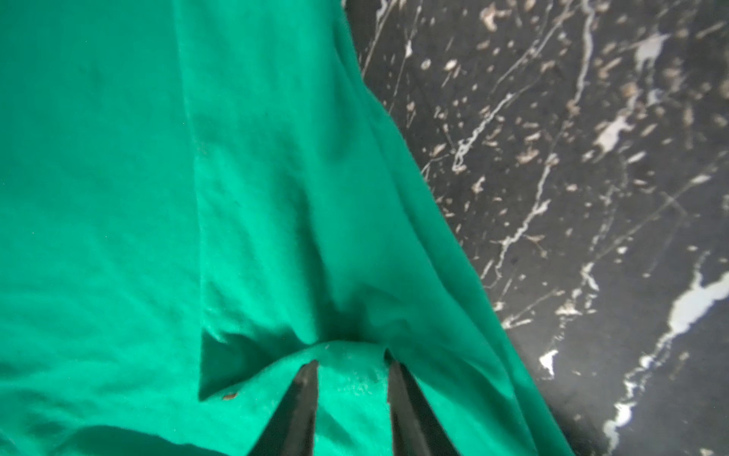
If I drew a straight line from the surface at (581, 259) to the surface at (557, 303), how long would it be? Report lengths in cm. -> I get 1.8 centimetres.
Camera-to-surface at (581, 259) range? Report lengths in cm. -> Roughly 9.5 centimetres from the viewpoint.
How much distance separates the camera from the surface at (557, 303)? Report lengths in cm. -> I'd estimate 10.1 centimetres.
